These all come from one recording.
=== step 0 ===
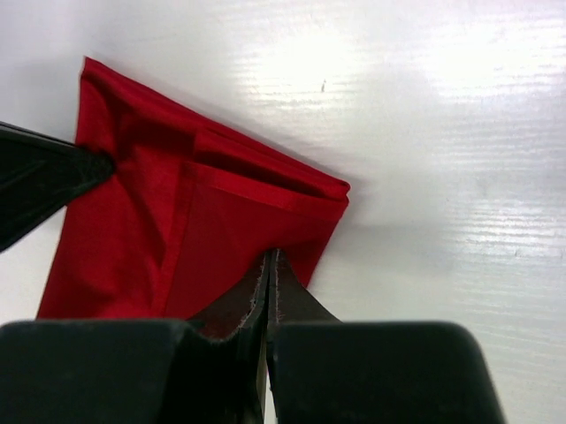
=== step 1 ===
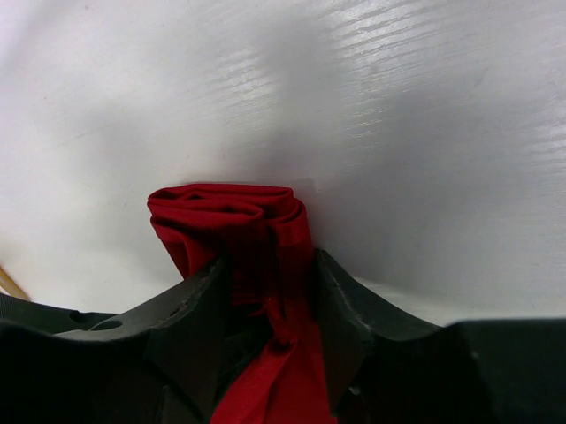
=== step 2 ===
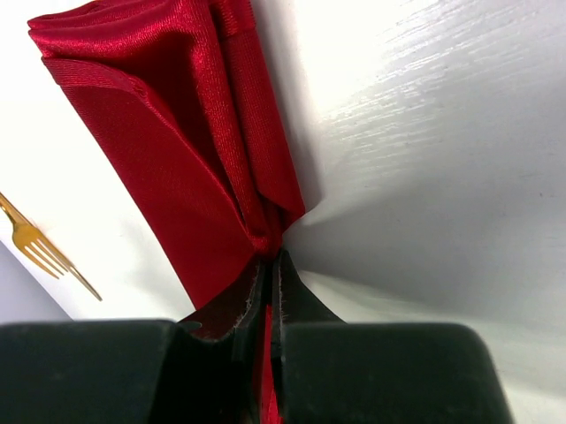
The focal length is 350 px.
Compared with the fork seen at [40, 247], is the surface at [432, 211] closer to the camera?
Yes

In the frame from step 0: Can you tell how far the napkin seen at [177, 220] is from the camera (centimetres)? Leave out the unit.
19.4

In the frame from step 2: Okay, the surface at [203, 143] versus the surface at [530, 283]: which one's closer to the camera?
surface at [530, 283]

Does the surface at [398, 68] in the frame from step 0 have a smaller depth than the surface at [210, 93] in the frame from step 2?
No

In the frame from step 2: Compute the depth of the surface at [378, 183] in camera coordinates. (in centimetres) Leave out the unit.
10.3

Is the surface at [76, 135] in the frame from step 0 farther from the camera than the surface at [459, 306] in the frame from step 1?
Yes

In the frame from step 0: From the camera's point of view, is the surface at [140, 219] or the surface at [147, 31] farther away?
surface at [140, 219]

